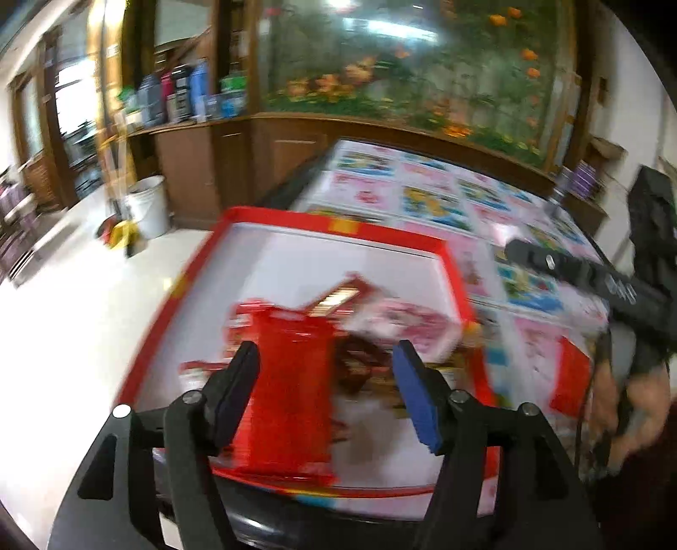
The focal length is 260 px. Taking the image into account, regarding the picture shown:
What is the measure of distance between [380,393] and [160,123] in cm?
181.8

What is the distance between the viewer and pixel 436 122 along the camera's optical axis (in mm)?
1152

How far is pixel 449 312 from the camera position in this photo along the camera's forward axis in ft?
0.795

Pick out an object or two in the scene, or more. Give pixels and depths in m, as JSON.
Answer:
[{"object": "aquarium", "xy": [402, 68], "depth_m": 0.995}, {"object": "white bucket", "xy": [148, 203], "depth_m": 1.396}, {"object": "red packet", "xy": [292, 393], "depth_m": 0.133}, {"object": "pink packet", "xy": [402, 321], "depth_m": 0.165}]

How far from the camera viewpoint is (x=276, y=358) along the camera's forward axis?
14.3cm

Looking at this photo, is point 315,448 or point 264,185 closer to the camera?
point 315,448

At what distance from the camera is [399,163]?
580 mm

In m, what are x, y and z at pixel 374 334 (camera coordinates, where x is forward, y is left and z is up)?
(0.165, -0.032, -0.037)

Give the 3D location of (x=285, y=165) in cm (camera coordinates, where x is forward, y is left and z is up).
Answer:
(141.0, 23.4, 65.0)

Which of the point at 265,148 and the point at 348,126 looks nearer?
the point at 348,126

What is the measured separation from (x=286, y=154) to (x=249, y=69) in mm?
566

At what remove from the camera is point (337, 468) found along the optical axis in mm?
135

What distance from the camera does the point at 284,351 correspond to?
0.480ft

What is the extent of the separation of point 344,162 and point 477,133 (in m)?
1.149

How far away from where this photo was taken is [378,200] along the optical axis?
0.424m

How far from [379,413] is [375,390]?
1.8cm

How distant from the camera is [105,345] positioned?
37.06 inches

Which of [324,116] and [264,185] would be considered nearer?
[324,116]
